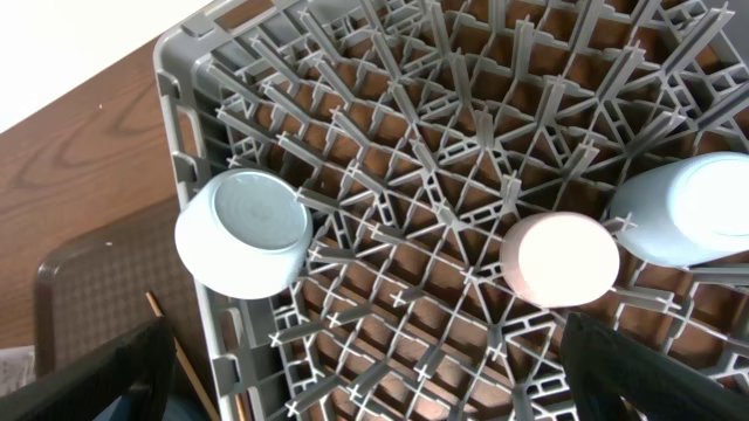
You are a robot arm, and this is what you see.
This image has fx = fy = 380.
What move in the gripper's own frame would carry the fingertips to the grey rack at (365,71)? I need it in mm. 8 mm left, 36 mm up and 359 mm forward
Is the light blue cup positioned less than 400 mm from the arm's fingertips? True or false? true
Please estimate the fingertips' distance from the small white bowl at (242,229). I need it in mm. 225 mm
